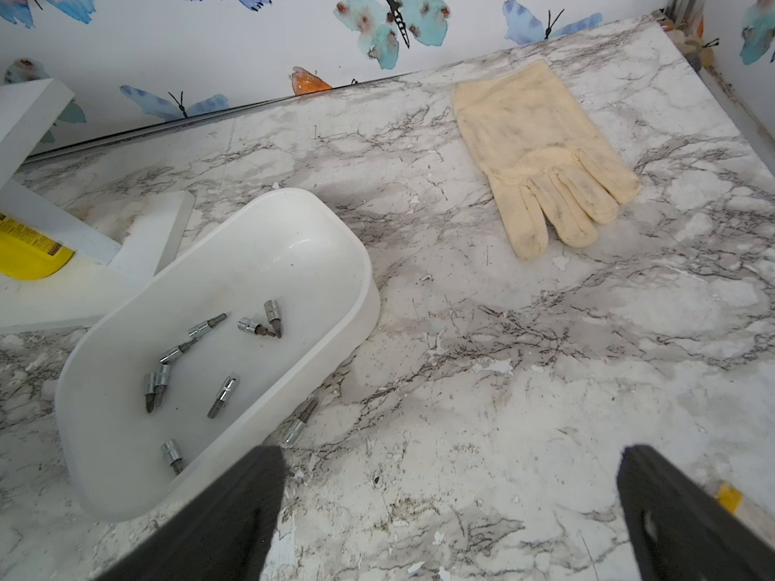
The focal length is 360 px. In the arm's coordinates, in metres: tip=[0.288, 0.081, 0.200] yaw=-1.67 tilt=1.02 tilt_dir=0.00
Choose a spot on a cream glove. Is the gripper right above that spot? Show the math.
Cream glove: at (542, 158)
Where the gripper would land: (485, 488)
Error right in the picture ≈ 0.074 m
Error up in the picture ≈ 0.278 m
Picture right, in the arm's axes = (cos(yaw), sin(yaw)) = (cos(-1.67), sin(-1.67)) = (-0.099, -0.995)
Picture up, in the arm's axes = (-sin(yaw), cos(yaw)) = (0.995, -0.099)
Move = error right × picture right + error up × picture up = 0.074 × (-0.099, -0.995) + 0.278 × (0.995, -0.099) = (0.269, -0.101) m
Target = tip + move = (0.288, 0.081) + (0.269, -0.101) = (0.557, -0.020) m
Distance to move = √(0.269² + (-0.101)²) = 0.287 m
Lined up (within 0.02 m)? 0.287 ≥ 0.02, so no
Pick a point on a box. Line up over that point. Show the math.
Box: at (282, 246)
Where the gripper would land: (485, 488)
Error right in the picture ≈ -0.202 m
Error up in the picture ≈ 0.204 m
Picture right, in the arm's axes = (cos(yaw), sin(yaw)) = (cos(-1.67), sin(-1.67)) = (-0.099, -0.995)
Picture up, in the arm's axes = (-sin(yaw), cos(yaw)) = (0.995, -0.099)
Move = error right × picture right + error up × picture up = -0.202 × (-0.099, -0.995) + 0.204 × (0.995, -0.099) = (0.223, 0.181) m
Target = tip + move = (0.288, 0.081) + (0.223, 0.181) = (0.511, 0.262) m
Distance to move = √(0.223² + 0.181²) = 0.287 m
Lined up before the move (within 0.02 m)? 0.287 ≥ 0.02, so no
